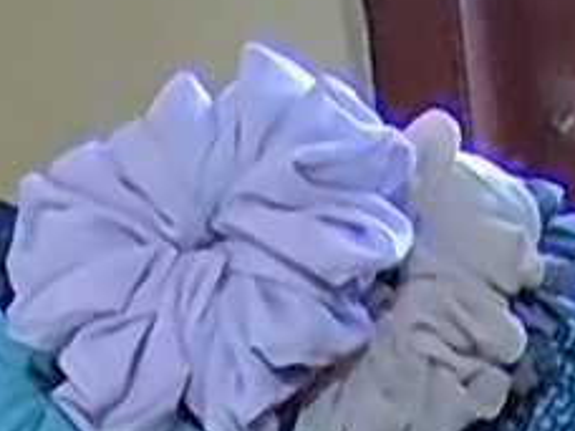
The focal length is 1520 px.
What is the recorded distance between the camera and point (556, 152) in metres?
0.875

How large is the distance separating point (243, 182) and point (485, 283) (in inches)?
3.09

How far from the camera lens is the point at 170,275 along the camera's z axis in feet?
1.452

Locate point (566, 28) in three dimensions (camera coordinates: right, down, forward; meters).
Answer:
(0.150, -0.101, 0.812)

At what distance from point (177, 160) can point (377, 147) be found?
0.198 feet

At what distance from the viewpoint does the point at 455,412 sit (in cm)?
45.1

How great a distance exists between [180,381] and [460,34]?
1.440 feet

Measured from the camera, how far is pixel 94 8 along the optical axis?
2.347 feet

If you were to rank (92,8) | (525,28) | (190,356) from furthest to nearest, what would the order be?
(525,28) → (92,8) → (190,356)

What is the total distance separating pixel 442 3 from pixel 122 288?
0.421 meters

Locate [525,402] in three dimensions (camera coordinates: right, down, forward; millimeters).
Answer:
(72, 57, 456)

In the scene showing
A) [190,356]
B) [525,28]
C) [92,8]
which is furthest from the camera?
[525,28]

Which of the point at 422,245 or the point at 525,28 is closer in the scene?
the point at 422,245

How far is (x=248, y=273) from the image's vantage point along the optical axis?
17.04 inches

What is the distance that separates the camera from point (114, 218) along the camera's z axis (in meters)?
0.450

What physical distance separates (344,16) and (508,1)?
0.088m

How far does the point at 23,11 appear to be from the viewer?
71.8 centimetres

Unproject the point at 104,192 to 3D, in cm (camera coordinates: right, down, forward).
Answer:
(-5.4, -0.7, 45.3)

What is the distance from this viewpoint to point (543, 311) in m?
0.475

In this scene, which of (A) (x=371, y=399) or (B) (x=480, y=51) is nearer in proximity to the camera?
(A) (x=371, y=399)

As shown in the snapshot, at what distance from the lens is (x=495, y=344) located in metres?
0.453

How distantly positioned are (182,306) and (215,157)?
0.048 m

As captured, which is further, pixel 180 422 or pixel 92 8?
pixel 92 8
